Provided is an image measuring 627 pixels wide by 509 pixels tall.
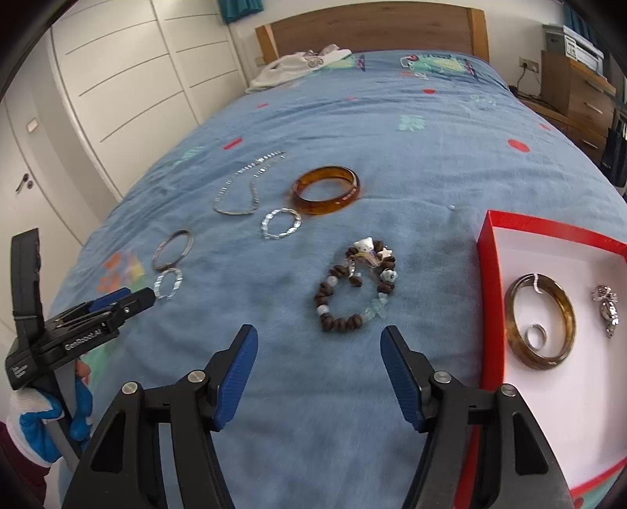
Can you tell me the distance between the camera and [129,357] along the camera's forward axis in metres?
0.18

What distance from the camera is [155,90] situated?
0.82 meters

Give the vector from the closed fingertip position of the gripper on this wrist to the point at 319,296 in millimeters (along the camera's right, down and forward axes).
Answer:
(-1, -15, 44)

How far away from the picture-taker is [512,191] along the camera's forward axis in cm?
20.0

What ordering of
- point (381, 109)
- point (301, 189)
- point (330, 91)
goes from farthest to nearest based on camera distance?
point (330, 91), point (381, 109), point (301, 189)

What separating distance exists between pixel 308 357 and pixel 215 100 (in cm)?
180.7

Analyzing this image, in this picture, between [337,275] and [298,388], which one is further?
[337,275]

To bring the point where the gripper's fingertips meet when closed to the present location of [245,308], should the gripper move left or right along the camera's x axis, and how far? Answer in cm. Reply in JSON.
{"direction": "left", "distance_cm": 6.2}

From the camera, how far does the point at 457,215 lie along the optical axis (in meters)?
0.19

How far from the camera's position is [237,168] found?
34.5cm

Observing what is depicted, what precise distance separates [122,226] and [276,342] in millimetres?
476

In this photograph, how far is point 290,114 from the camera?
1.629 feet

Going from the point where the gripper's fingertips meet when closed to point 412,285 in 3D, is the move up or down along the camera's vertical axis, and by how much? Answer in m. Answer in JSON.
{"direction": "up", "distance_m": 0.023}

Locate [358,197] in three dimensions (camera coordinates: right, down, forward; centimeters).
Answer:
(4.0, -7.1, 23.5)

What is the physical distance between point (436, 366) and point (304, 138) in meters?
0.37

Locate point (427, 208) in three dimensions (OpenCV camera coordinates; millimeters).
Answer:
(100, -54, 204)

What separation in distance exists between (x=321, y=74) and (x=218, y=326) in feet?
4.21

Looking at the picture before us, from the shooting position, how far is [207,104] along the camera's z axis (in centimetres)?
122.1

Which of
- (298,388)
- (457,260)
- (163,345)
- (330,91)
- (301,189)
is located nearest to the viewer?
(298,388)

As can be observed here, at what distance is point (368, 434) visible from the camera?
0.367 ft

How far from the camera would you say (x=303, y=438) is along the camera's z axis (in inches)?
4.69

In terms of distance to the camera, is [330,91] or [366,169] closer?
[366,169]

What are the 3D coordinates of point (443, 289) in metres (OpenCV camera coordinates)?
(0.086, 0.016, 0.152)

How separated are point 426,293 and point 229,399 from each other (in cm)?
13.7

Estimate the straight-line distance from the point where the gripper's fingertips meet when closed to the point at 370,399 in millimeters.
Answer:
50

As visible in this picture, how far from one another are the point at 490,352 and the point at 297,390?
0.12 meters
